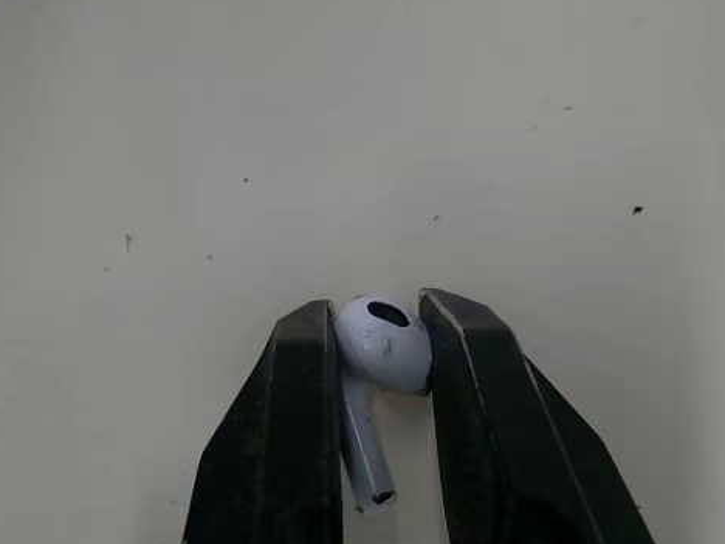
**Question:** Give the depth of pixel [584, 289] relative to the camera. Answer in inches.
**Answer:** About 4.1 in

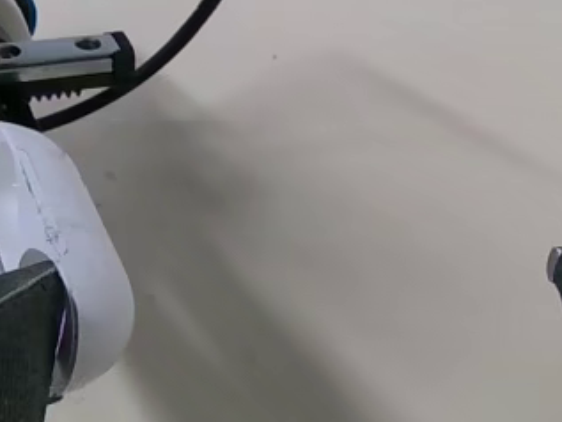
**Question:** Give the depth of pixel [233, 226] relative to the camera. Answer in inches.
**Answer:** About 10.2 in

